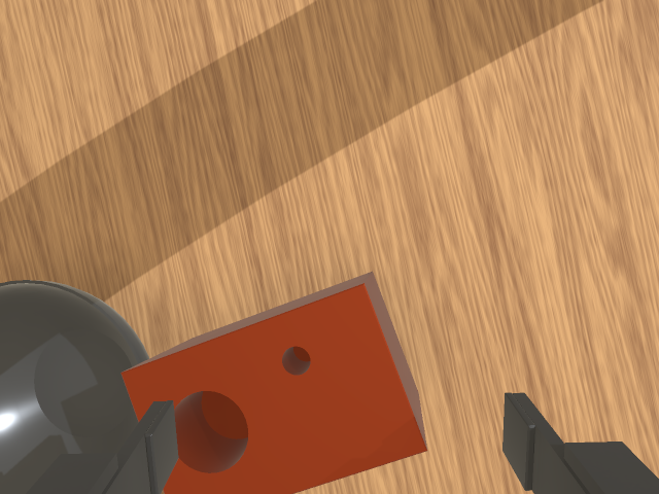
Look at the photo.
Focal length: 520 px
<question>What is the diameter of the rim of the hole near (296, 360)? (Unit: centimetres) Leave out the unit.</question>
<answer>1</answer>
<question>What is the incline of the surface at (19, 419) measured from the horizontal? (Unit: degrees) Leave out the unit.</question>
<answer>43</answer>
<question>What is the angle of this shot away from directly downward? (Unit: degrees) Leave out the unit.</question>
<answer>7</answer>
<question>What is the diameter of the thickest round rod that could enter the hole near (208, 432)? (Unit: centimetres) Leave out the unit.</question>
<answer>3</answer>
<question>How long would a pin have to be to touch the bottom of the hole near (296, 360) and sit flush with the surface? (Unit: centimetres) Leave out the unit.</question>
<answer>2</answer>
